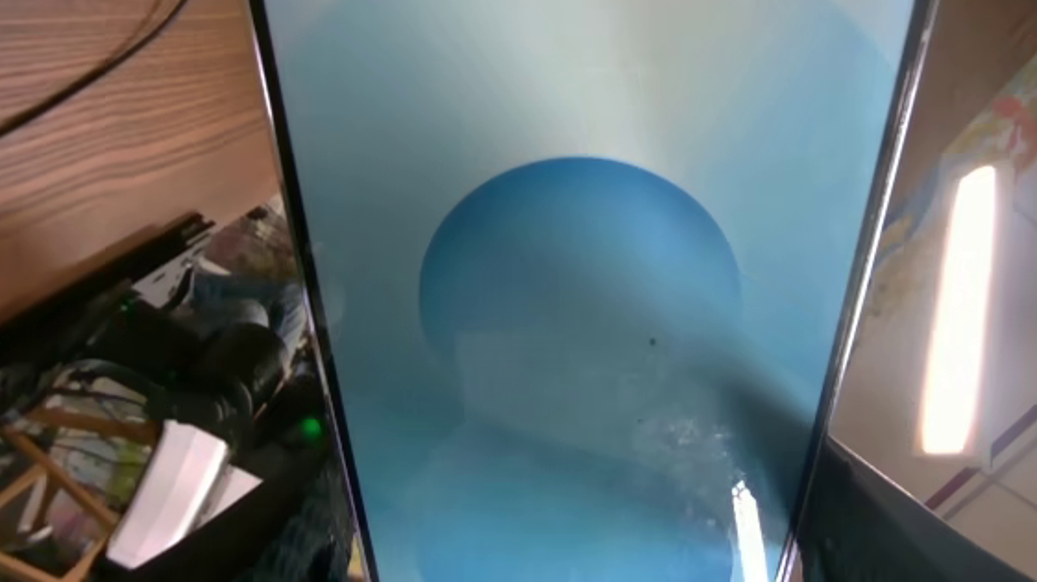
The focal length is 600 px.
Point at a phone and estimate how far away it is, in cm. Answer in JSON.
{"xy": [588, 100], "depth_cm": 6.3}
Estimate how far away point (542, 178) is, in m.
0.067
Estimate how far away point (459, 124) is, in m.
0.065
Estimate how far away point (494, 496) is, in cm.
8.3
